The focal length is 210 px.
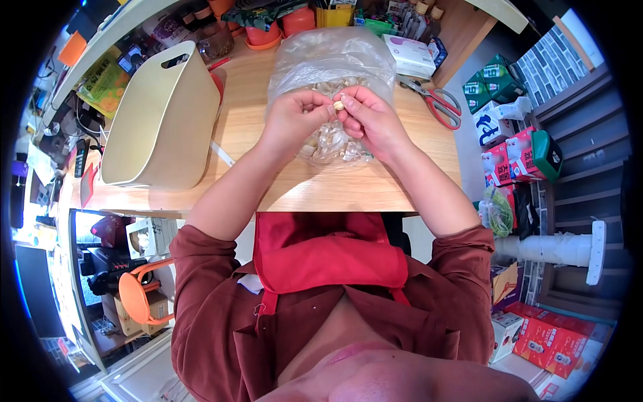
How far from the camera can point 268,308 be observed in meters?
0.207

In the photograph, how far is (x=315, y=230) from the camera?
24.44 inches

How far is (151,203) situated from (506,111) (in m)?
1.711

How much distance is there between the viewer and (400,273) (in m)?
0.257

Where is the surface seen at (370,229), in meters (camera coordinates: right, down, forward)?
(0.133, 0.069, 0.566)

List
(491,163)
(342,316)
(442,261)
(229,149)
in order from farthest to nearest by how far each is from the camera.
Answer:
(491,163)
(229,149)
(442,261)
(342,316)

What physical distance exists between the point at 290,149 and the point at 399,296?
23.2 centimetres

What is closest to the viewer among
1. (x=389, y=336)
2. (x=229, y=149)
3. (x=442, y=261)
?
(x=389, y=336)

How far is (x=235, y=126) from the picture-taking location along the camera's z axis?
349 mm

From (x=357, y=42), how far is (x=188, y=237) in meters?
0.414

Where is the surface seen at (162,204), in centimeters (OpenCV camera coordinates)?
(-33.4, -0.1, 33.1)

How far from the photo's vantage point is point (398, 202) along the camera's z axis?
0.337 metres

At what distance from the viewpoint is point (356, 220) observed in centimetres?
62.4

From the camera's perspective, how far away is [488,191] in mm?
899

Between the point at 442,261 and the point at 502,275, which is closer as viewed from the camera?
the point at 442,261

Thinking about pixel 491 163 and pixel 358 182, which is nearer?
pixel 358 182

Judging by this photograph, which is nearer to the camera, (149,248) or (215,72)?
(215,72)

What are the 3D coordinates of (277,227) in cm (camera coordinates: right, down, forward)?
(-13.1, 6.3, 56.8)

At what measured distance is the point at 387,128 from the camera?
0.805 ft

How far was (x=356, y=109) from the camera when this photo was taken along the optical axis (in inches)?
9.74

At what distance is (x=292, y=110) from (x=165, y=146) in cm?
17.9

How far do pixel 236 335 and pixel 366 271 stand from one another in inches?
7.05

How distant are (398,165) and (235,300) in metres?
0.280
